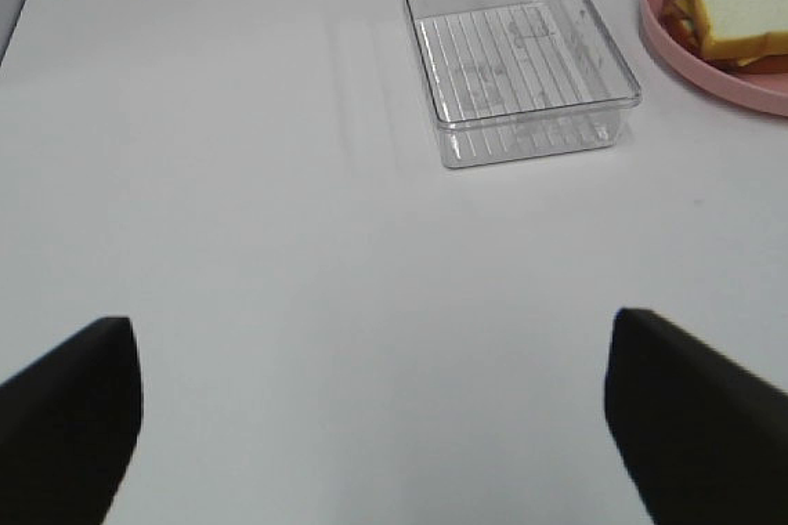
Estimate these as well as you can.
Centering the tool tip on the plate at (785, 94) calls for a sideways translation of 281 millimeters right.
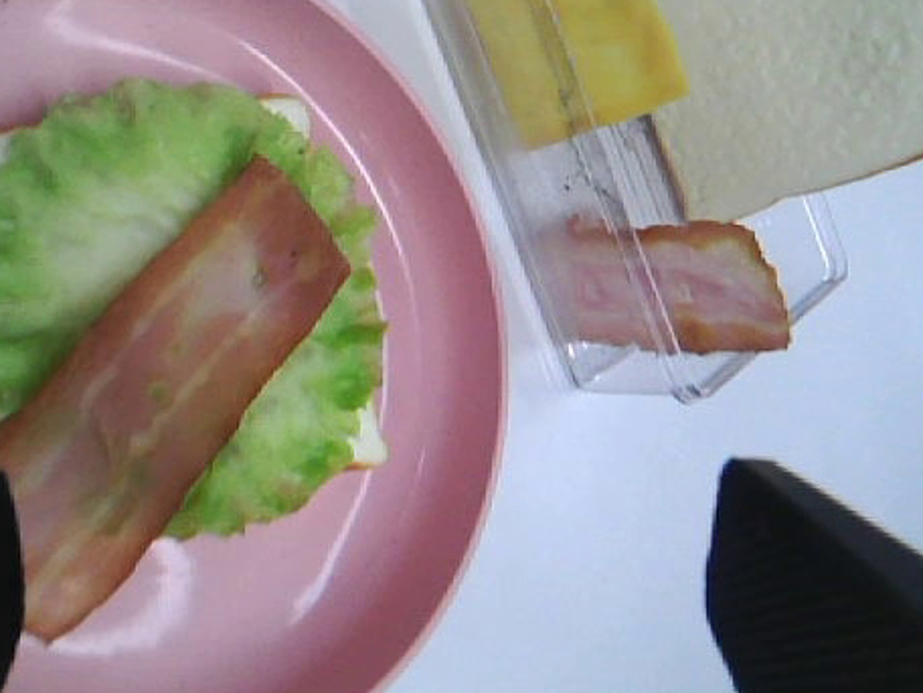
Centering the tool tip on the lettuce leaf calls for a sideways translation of 60 millimeters left.
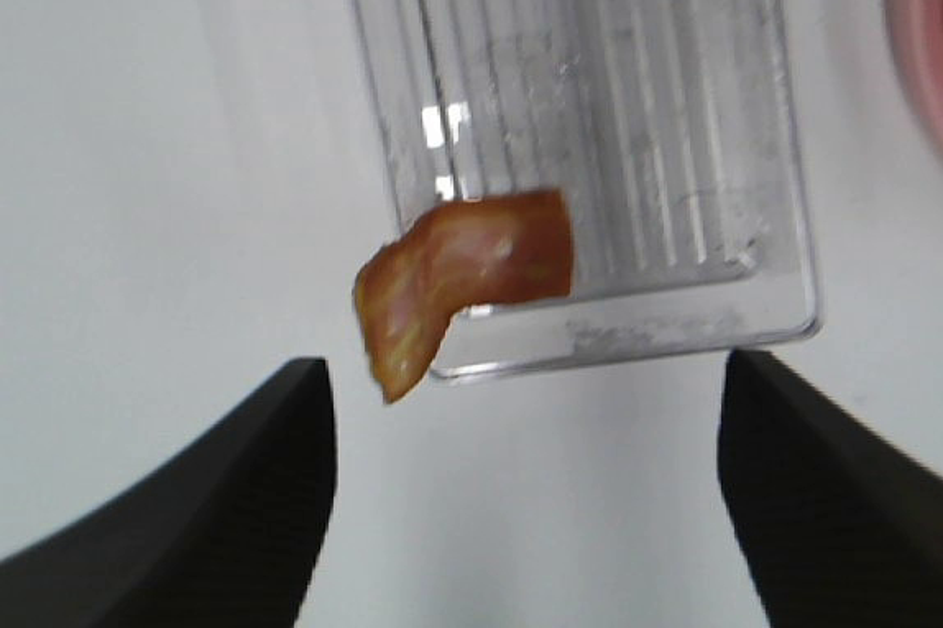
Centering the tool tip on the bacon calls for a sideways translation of 5 millimeters left.
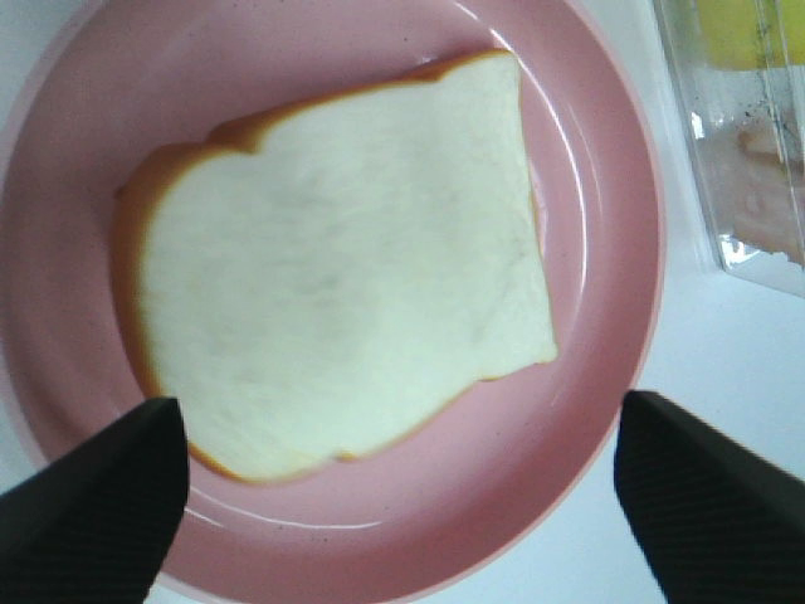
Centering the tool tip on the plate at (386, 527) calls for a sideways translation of 4 millimeters left.
